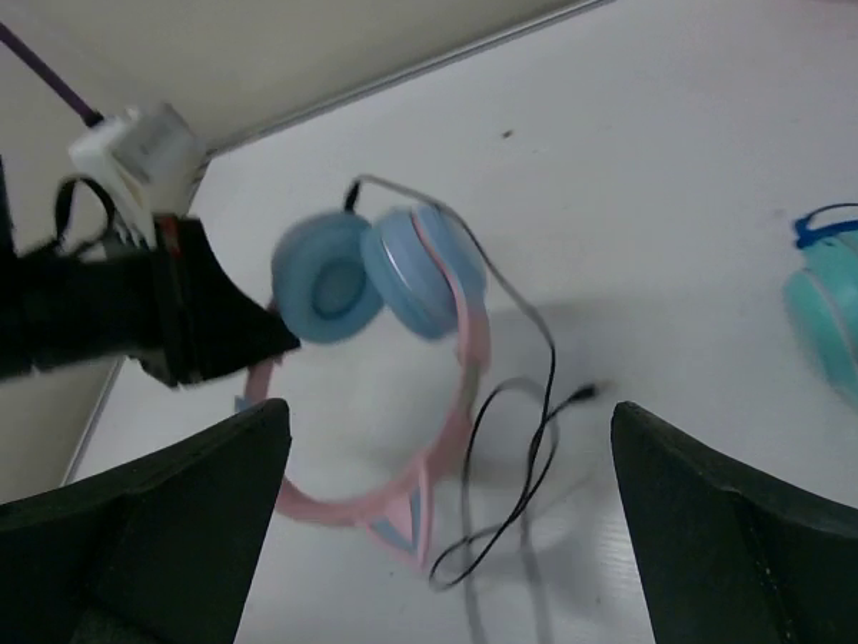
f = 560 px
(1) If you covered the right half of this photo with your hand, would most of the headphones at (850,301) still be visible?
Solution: no
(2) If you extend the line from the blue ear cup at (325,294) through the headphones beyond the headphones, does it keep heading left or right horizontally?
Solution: right
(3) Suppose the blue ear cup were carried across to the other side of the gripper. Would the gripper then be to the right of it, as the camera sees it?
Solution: no
